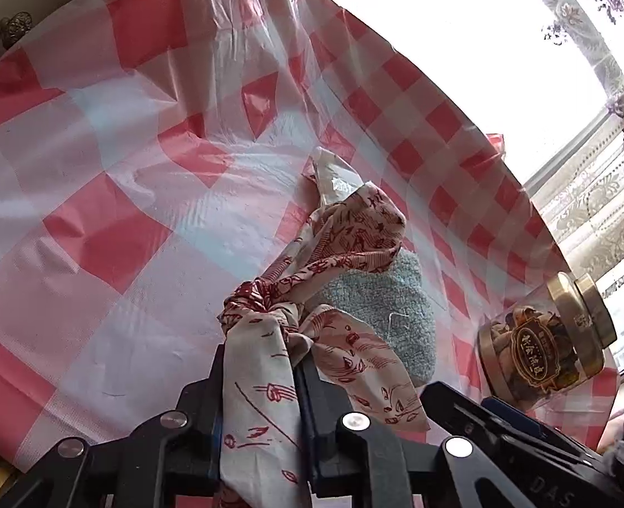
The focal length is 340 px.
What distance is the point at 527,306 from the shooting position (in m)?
0.35

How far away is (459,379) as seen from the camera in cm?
30.1

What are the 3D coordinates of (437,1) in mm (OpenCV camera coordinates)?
(245, -448, 464)

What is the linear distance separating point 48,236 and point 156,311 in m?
0.07

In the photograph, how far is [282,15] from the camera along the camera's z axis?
0.949ft

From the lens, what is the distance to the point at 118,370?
0.12m

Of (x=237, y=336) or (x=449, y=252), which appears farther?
(x=449, y=252)

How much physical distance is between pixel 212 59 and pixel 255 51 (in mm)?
59

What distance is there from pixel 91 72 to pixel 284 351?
0.633 feet

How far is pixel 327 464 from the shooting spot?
65mm

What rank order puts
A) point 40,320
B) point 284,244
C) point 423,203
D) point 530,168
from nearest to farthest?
1. point 40,320
2. point 284,244
3. point 423,203
4. point 530,168

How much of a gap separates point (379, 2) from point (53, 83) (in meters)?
0.55

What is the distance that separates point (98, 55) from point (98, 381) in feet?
0.61

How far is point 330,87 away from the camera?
46.8 cm

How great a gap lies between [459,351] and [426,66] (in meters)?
0.48

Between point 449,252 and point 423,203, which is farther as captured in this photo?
point 423,203

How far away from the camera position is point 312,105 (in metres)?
0.42

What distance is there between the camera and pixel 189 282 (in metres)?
0.17

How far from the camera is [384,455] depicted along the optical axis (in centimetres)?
6.3

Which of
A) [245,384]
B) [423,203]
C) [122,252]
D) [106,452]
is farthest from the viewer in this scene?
[423,203]

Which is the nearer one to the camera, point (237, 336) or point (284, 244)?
point (237, 336)

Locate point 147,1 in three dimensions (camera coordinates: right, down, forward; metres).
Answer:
(-0.096, -0.163, 0.155)

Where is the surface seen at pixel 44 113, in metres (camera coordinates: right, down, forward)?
(-0.133, -0.075, 0.124)
